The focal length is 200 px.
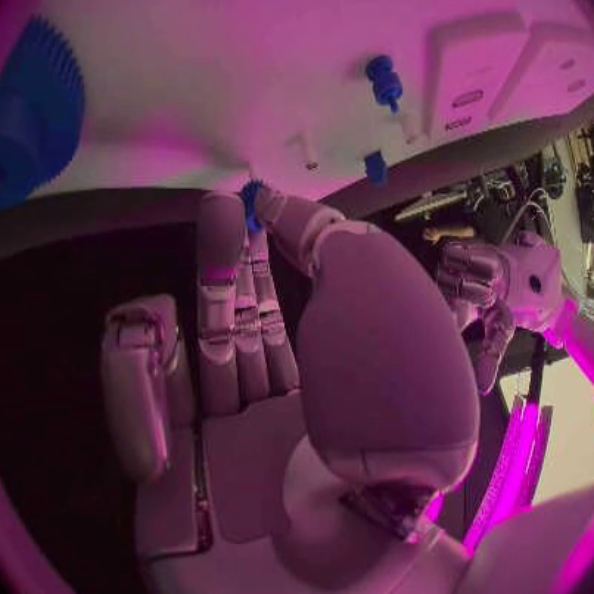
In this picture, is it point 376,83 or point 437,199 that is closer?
point 376,83

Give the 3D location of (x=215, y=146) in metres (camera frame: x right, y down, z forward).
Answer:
(-0.047, -0.067, 0.094)

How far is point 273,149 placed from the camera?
0.118m

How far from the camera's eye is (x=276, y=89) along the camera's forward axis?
0.226 ft

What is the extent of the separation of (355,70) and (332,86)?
14mm

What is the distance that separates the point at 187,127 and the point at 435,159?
0.299m

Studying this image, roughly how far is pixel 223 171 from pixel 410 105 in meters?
0.135

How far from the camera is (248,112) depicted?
0.256 feet

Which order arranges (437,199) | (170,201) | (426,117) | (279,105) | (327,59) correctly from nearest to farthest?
(327,59), (279,105), (426,117), (170,201), (437,199)

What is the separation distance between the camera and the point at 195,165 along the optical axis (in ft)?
0.336

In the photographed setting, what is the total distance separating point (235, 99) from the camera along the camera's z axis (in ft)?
0.220

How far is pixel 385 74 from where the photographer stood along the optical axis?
61mm

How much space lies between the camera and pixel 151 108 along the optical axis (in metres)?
0.051

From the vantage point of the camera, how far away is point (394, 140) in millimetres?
142

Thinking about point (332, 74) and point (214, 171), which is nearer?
point (332, 74)

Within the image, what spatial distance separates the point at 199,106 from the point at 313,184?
16.2 centimetres

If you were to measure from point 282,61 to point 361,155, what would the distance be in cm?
13.0

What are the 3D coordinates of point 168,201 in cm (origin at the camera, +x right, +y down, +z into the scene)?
(-10.7, -6.2, 13.7)

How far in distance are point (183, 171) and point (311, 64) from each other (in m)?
0.091

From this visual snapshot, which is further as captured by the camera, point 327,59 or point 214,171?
point 214,171

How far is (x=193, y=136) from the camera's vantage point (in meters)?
0.079

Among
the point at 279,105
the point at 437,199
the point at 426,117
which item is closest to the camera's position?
the point at 279,105

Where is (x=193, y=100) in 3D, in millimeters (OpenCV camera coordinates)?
(-43, -64, 59)
